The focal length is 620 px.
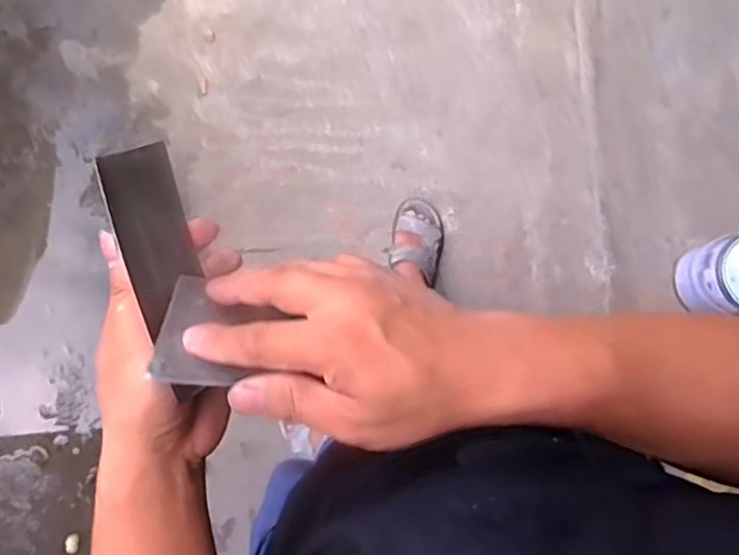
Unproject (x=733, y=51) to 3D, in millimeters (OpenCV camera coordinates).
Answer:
(893, -560, 1565)

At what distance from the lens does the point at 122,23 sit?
1541 millimetres

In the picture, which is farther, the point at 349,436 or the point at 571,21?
the point at 571,21

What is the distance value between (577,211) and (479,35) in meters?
0.482

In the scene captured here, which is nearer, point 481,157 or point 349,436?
point 349,436

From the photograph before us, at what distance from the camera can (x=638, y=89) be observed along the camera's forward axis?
153.9 centimetres

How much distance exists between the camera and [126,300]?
0.304 metres

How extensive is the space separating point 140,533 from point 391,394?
156mm

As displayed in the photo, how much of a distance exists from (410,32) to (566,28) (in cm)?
37.4

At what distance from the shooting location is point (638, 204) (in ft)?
4.944

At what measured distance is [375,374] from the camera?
276mm

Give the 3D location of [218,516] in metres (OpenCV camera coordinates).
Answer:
(-0.320, 0.498, 1.319)

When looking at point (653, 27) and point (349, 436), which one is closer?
point (349, 436)

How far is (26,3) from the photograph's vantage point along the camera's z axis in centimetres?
151.2

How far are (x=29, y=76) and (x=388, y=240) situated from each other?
965 millimetres

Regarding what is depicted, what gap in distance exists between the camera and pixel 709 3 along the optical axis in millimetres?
1603

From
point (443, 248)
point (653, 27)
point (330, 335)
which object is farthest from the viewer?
point (653, 27)

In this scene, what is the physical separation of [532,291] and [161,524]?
116.4 cm

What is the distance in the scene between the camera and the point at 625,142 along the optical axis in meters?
1.479

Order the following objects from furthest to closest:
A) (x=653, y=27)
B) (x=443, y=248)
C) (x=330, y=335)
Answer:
(x=653, y=27)
(x=443, y=248)
(x=330, y=335)

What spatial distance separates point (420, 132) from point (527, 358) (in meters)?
1.223

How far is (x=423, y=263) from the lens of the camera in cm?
131.8

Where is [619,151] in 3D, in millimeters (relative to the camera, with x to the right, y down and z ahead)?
(577, -295, 1473)
